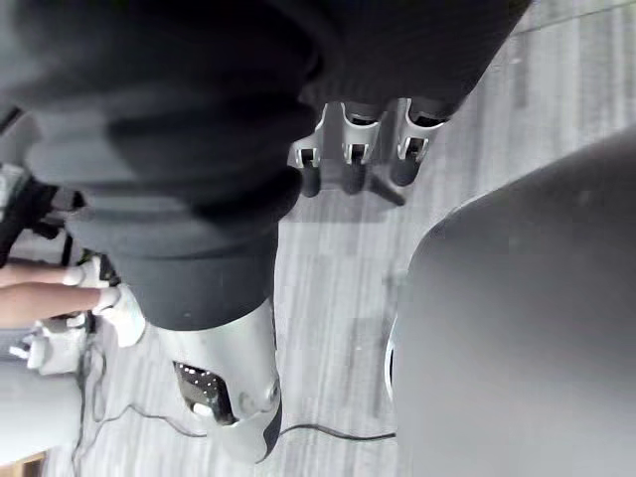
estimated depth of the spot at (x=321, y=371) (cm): 73.1
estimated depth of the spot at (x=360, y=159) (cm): 13.6
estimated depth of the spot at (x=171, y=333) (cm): 6.6
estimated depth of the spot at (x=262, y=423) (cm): 9.5
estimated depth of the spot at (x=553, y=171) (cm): 10.3
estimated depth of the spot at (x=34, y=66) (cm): 3.5
